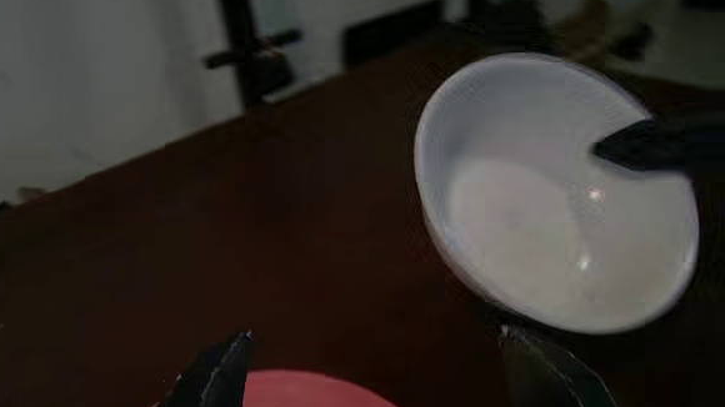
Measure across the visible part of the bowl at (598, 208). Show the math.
Physical size ≈ 15.2 cm
Edge pixels: (415, 140), (699, 247)
Size in the image = √((699 − 415)² + (247 − 140)²) = 303 px
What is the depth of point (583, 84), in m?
0.28
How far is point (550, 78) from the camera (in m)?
0.28
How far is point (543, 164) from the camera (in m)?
0.30
